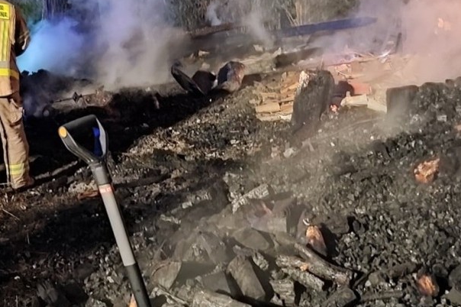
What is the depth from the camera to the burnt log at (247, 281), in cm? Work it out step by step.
Edge pixels: (233, 258), (266, 302)
Real size across the line of sight ≈ 34.9 cm
Size in pixels = √((266 - 233)² + (302 - 258)²) = 55 px
Focal length ≈ 660 px
Distance = focal length · real size / size in pixels = 660 · 34.9 / 55 = 418.8 cm
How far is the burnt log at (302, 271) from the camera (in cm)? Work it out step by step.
Edge pixels: (277, 256), (324, 289)
Real size across the line of sight ≈ 37.3 cm
Size in pixels = √((324 - 277)² + (289 - 256)²) = 57 px
Distance = focal length · real size / size in pixels = 660 · 37.3 / 57 = 431.9 cm
